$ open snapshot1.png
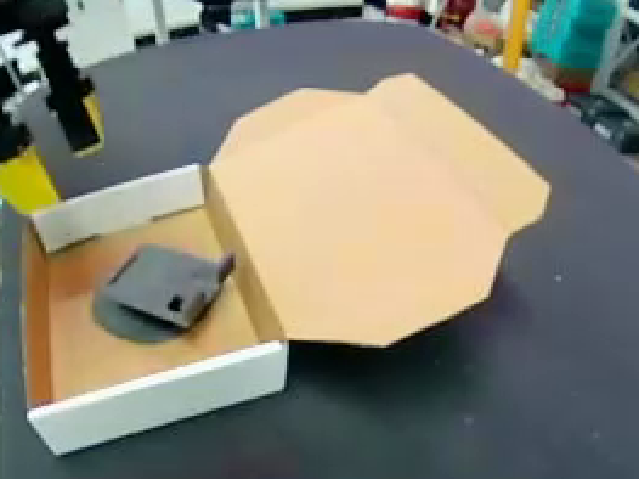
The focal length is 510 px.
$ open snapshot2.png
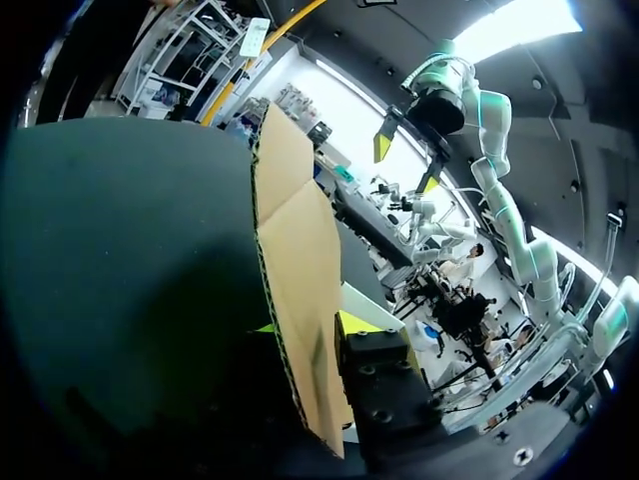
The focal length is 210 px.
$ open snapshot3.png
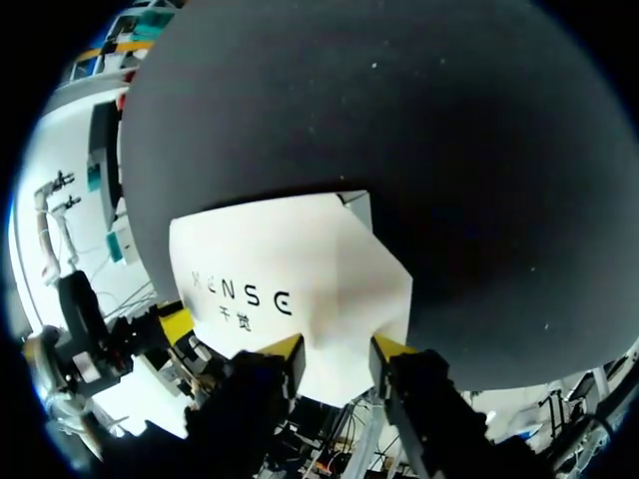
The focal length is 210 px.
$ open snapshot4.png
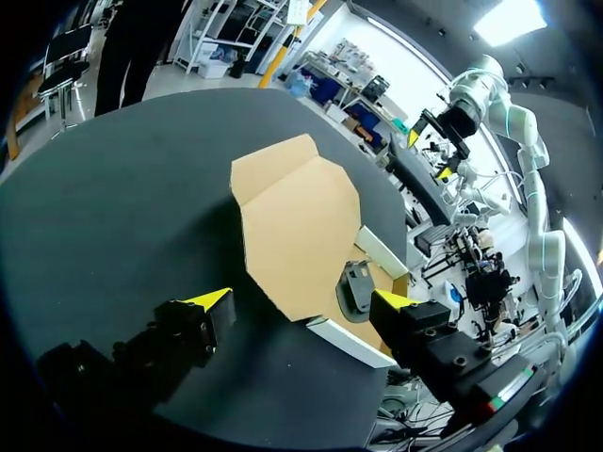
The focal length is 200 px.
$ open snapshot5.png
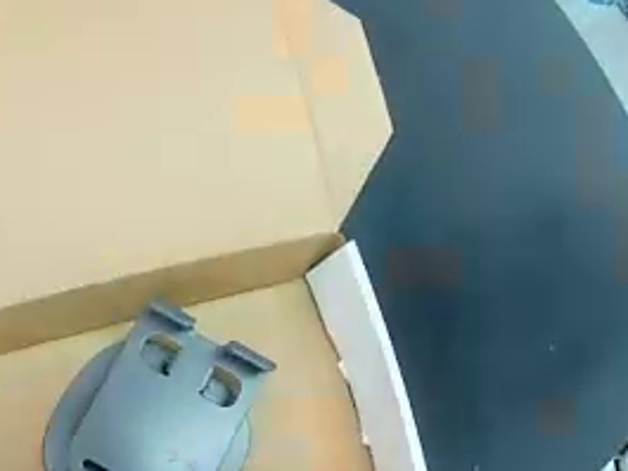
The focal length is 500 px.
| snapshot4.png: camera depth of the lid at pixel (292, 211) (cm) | 21 |
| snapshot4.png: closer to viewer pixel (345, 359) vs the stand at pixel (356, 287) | pixel (345, 359) |
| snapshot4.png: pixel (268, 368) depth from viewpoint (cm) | 16 |
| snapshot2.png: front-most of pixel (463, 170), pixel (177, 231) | pixel (177, 231) |
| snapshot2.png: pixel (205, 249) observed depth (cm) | 20 |
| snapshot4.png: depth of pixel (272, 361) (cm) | 17 |
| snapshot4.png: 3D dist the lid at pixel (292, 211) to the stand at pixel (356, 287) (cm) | 15 |
